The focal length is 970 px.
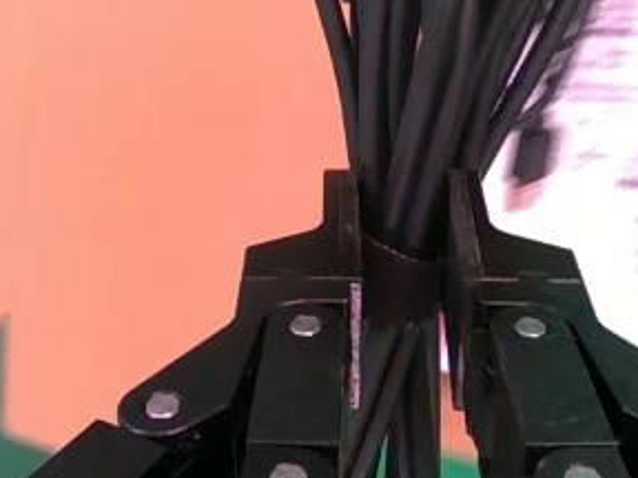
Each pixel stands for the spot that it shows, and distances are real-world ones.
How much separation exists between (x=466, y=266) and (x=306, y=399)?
0.129 feet

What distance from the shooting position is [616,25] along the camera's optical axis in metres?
0.299

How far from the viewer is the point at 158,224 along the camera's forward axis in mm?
429

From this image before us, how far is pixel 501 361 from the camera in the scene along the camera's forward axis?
0.378ft

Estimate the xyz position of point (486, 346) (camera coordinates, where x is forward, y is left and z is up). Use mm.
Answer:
(123, -21, -14)

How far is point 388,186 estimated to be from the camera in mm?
160

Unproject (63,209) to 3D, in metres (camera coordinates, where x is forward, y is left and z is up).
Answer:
(0.471, 0.123, 0.015)

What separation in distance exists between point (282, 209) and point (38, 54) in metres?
0.182

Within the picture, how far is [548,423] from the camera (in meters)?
0.103

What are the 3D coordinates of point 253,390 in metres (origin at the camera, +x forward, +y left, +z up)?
(0.118, 0.008, -0.018)

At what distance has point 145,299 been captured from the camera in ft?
1.426

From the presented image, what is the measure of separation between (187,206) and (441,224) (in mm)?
270

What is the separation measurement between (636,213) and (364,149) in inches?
6.38

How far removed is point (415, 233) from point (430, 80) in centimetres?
2.6

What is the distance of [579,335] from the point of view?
12.2 cm

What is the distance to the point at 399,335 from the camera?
0.163 meters

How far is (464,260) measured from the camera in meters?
0.140
